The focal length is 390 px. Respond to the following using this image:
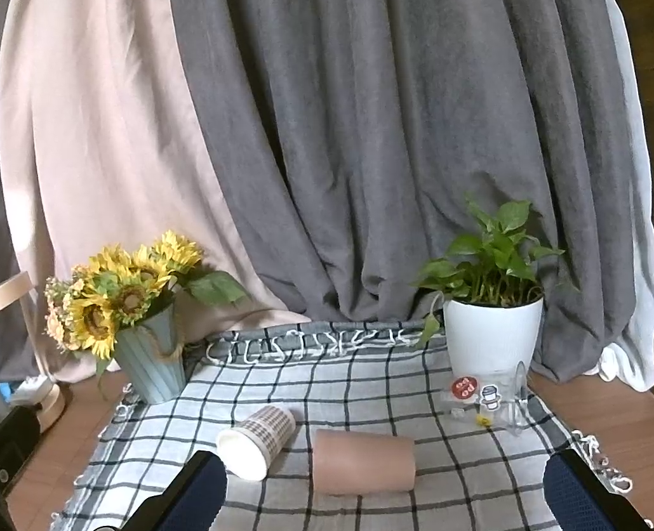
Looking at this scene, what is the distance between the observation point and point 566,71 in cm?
38.5

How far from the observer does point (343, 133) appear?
603 millimetres

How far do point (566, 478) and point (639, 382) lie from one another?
570 mm

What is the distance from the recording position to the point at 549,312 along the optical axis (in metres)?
0.537

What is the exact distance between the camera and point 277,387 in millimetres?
605

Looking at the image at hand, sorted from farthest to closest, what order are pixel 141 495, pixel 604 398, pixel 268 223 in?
pixel 268 223
pixel 604 398
pixel 141 495

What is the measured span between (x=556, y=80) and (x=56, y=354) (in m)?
1.074

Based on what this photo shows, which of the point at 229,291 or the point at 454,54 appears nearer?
the point at 454,54

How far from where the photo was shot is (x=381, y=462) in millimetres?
351

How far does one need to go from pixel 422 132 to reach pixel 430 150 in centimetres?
3.3

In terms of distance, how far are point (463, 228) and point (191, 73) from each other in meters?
0.553

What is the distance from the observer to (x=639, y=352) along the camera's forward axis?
44.8 centimetres

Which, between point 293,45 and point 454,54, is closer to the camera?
point 454,54

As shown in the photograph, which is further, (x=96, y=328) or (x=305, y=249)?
(x=305, y=249)

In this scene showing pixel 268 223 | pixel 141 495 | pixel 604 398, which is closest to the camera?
pixel 141 495

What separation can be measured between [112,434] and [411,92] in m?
0.730

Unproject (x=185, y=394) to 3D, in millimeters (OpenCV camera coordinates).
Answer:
(-253, 212, 625)

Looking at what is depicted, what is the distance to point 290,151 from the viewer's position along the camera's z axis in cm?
59.0

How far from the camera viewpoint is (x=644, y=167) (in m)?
0.414

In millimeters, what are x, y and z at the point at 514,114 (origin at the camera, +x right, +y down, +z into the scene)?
(246, -222, 470)

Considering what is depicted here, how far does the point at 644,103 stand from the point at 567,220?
236 millimetres

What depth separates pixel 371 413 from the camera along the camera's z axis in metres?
0.507

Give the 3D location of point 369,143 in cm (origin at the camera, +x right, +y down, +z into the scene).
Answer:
(5.5, -17.5, 53.2)
